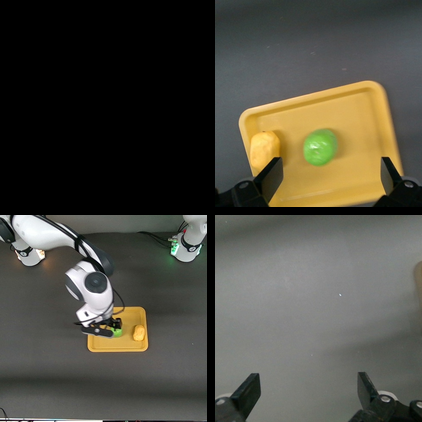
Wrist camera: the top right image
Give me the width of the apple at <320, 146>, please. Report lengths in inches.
2.8 inches
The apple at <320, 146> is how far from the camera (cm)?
32.8 centimeters
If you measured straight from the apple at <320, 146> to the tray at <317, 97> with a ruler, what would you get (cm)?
10.5 centimeters
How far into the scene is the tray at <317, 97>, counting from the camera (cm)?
36.2 centimeters
